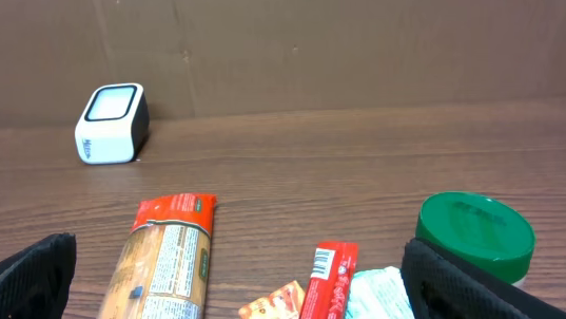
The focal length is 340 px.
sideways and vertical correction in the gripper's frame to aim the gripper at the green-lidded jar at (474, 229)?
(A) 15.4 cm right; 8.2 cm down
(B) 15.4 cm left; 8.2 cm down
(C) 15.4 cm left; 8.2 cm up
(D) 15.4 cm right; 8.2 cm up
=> (A)
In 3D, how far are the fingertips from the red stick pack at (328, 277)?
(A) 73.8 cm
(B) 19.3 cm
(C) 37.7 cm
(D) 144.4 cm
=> (B)
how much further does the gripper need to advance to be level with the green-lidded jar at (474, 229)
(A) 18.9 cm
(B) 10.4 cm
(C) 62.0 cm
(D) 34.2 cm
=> (B)
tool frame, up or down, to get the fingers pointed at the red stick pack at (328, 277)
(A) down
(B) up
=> (A)
